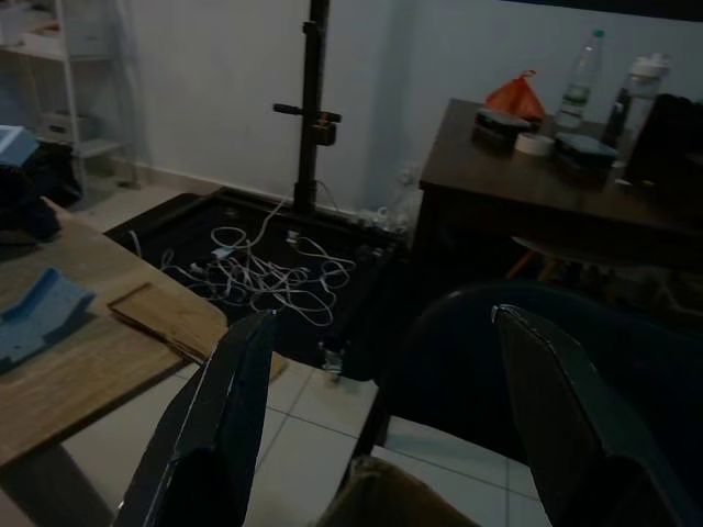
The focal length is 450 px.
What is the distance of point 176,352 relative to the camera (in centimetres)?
31.0

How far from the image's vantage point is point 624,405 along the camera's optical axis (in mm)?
72

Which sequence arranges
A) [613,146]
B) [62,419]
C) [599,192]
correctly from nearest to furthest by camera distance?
[62,419]
[599,192]
[613,146]

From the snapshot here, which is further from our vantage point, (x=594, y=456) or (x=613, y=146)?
(x=613, y=146)

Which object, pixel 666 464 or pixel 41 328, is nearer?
pixel 666 464

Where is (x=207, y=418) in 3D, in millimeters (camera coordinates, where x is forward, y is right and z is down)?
(70, -22, 25)

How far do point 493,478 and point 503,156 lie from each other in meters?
0.718

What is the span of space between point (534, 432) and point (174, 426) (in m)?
0.066

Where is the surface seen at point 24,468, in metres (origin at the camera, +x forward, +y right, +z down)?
(0.237, -0.170, 0.109)

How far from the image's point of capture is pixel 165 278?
0.380 metres

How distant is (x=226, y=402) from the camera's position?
73mm

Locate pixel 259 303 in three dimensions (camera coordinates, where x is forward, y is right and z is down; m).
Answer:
(1.445, -0.290, 0.143)

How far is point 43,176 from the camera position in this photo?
0.411 meters

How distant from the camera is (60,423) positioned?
0.251 m

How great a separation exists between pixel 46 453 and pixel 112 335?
0.296ft

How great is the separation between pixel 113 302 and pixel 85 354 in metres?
0.050

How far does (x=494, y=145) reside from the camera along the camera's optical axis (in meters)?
1.026

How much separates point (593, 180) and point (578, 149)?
10.3cm

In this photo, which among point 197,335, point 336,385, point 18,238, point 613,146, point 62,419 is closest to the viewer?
point 62,419

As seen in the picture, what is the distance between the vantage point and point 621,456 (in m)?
0.063

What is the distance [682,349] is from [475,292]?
17.8 cm

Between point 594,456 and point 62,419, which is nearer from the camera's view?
point 594,456

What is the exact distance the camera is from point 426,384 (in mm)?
467
